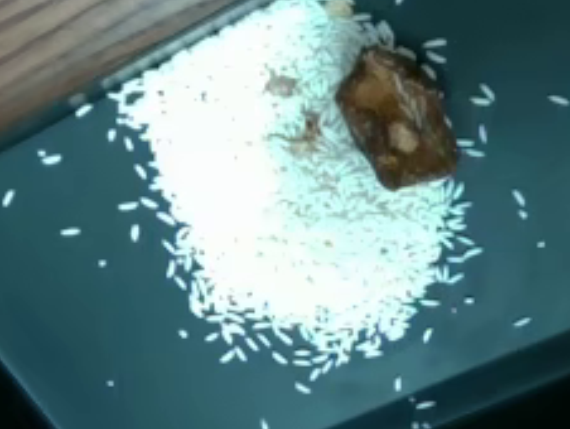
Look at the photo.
<question>need width of the small brown food scrap at pixel <389, 99></question>
<answer>2.8 centimetres</answer>
<question>Need the small brown food scrap at pixel <389, 99>'s length.</question>
<answer>4.3 centimetres</answer>
